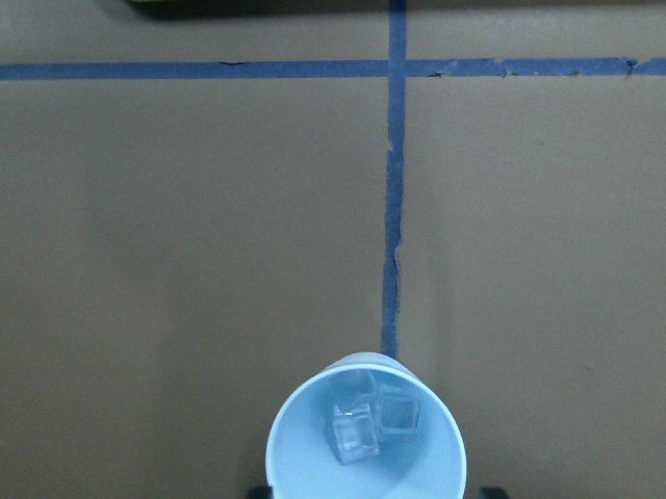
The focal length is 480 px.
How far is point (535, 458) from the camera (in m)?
0.259
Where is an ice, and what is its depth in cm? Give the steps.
Position in the image: (355, 431)
Opposite edges: (350, 409), (360, 459)
Span in pixels = sqrt((360 - 350)**2 + (459 - 409)**2) = 51 px
True span ~ 2.6 cm
Distance from the camera = focal length * true span / span in pixels = 480 * 2.6 / 51 = 24.5 cm
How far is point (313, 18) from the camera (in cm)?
27.6
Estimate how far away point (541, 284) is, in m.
0.261
